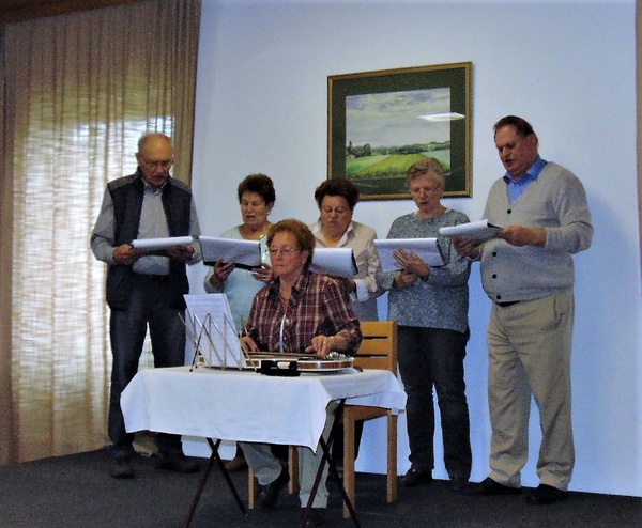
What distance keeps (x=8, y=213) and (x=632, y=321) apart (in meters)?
3.99

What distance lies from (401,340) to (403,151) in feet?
3.55

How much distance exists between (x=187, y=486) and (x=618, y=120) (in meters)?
2.73

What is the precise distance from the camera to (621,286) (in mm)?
4223

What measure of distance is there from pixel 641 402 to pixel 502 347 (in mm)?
747

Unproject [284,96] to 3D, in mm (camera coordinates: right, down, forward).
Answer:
(-216, -979, 5117)

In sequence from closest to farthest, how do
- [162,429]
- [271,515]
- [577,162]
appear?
[162,429]
[271,515]
[577,162]

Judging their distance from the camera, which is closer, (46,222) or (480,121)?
(480,121)

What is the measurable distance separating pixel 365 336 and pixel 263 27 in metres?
2.20

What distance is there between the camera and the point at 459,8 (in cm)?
465

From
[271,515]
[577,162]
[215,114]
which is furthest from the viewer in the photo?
[215,114]

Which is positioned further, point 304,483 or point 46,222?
point 46,222

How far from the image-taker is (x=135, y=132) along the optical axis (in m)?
5.48

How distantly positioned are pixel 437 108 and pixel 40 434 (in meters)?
3.26

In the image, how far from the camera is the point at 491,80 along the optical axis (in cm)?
455

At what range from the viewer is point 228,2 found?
530 cm

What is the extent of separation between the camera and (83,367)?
5562 millimetres

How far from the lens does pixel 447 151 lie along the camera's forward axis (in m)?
4.61

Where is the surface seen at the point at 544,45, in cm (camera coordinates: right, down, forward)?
(113, -111, 444)

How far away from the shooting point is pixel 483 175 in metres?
4.56

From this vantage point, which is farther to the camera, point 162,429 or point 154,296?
point 154,296

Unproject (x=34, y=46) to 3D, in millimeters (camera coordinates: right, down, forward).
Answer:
(-1899, -1445, 5805)

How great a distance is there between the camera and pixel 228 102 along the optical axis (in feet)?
17.3
